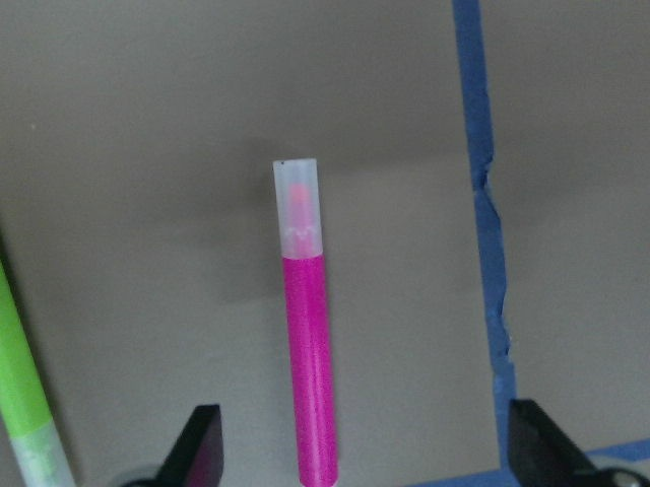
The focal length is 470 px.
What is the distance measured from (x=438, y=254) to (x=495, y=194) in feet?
0.103

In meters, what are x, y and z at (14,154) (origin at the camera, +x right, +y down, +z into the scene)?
(-0.114, -0.032, 0.171)

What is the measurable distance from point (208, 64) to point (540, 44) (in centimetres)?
12.2

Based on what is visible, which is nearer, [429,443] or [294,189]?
[294,189]

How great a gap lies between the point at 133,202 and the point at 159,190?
0.43 inches

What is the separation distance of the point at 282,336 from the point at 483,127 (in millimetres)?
112

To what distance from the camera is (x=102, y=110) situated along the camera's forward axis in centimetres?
17.0

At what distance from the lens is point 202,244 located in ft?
0.590

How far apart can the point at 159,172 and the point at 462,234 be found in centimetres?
11.7

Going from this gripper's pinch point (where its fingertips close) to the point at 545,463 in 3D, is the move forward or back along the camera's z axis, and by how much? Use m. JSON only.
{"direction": "back", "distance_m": 0.041}

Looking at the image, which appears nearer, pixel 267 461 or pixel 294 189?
pixel 294 189

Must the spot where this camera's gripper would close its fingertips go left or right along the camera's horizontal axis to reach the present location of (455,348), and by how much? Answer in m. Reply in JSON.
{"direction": "right", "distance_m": 0.040}

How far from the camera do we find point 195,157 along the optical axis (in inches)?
6.87

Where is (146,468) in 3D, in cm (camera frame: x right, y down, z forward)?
(-7.4, 9.2, 19.3)

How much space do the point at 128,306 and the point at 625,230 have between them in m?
0.197

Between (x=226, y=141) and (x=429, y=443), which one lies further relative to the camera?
(x=429, y=443)

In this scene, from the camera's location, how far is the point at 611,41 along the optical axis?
0.175 meters

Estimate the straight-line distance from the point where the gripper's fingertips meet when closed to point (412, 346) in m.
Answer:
0.041

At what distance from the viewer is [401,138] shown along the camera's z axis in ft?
0.581

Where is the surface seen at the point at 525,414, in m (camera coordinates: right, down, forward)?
(0.056, 0.048, 0.133)

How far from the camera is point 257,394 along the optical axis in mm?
190

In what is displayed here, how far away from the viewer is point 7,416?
0.577 ft

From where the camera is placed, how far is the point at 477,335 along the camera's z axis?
0.191m

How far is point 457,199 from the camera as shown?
0.596 ft

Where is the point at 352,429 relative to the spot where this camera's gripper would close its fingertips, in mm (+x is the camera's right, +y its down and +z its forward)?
(-1, 19, 35)
